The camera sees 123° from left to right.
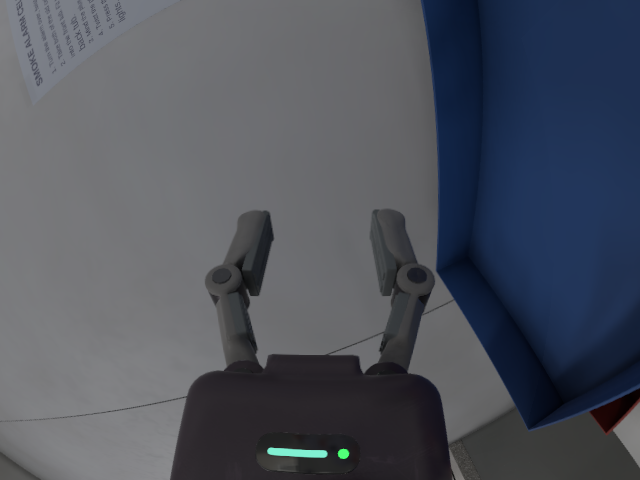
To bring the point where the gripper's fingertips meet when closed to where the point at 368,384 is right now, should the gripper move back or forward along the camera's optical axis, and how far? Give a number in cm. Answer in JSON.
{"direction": "back", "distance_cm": 6.5}

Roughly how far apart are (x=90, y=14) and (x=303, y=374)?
311mm

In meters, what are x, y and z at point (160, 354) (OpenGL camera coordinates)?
(-0.200, -0.144, -0.318)

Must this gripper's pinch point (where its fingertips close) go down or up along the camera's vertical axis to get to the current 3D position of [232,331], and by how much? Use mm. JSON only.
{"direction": "down", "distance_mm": 27}

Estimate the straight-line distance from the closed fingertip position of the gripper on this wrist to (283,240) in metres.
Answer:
0.162

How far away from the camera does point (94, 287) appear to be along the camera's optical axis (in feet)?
0.864

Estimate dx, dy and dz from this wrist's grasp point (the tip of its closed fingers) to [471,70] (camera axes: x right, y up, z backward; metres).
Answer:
(0.087, 0.097, -0.017)

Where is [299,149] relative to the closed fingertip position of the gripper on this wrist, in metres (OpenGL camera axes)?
(-0.018, 0.075, -0.124)

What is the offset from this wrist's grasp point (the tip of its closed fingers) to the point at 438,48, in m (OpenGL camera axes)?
(0.062, 0.099, -0.005)

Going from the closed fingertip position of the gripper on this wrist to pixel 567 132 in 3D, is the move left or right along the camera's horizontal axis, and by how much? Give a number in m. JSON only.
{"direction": "right", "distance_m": 0.116}

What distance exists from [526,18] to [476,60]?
4.7cm

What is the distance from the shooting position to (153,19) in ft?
0.556

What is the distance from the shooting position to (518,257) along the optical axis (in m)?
0.181

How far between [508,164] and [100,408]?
24.95 inches

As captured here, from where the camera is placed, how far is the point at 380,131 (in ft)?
0.812

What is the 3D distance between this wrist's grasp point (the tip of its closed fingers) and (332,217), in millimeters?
158

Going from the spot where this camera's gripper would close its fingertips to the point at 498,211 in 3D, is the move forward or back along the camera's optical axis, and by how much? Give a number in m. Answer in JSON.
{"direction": "forward", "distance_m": 0.068}

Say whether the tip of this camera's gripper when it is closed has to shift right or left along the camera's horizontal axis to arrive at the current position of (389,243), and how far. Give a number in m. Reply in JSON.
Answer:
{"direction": "right", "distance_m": 0.024}

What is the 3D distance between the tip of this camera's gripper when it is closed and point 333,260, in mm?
180

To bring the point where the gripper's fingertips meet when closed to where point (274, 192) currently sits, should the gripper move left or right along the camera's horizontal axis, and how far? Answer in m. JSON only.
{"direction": "left", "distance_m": 0.040}
